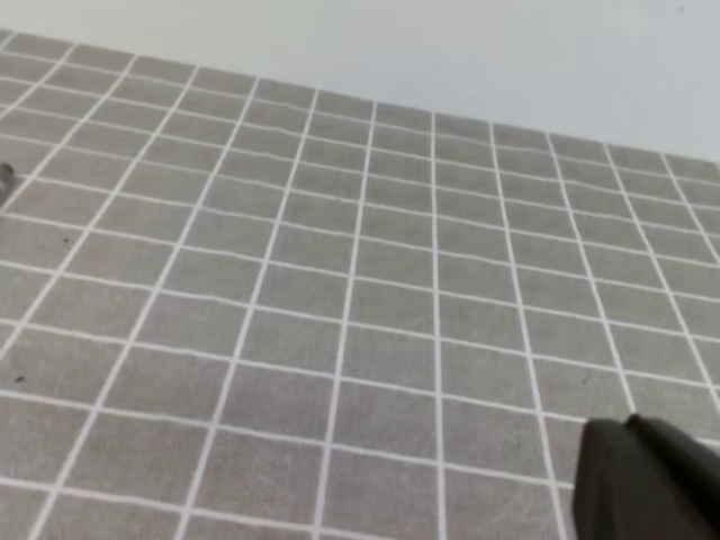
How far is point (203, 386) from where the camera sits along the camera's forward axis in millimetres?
304

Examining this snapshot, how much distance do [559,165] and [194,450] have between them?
0.400 m

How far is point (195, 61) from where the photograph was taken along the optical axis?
56.5 cm

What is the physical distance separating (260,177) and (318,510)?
0.249 metres

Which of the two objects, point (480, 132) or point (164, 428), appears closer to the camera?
point (164, 428)

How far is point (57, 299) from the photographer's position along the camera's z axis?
32.6cm

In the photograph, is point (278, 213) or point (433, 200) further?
point (433, 200)

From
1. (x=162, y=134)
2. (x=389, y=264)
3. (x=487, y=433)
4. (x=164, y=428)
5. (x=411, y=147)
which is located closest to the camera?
(x=164, y=428)

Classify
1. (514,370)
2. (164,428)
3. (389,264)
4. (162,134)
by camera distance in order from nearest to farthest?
(164,428)
(514,370)
(389,264)
(162,134)

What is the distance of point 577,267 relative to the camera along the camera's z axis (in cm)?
44.3

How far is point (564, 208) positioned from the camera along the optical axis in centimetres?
50.1

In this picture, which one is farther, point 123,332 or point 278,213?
point 278,213

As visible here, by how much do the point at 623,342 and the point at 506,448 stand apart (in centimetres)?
12.3

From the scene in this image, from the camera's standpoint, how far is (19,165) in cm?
40.6

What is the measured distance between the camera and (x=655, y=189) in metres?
0.556

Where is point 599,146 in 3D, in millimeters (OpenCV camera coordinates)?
(218, -125, 599)

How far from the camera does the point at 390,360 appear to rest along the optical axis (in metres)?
0.340

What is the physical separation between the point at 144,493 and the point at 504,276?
0.250 metres

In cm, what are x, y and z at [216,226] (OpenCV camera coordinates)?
(-7.7, -3.7, 39.9)

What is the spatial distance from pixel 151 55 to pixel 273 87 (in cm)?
10.3

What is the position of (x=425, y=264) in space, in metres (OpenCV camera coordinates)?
(0.047, -0.015, 0.411)

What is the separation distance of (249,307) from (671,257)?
30.5 centimetres

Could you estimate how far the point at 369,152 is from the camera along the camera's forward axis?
1.667ft
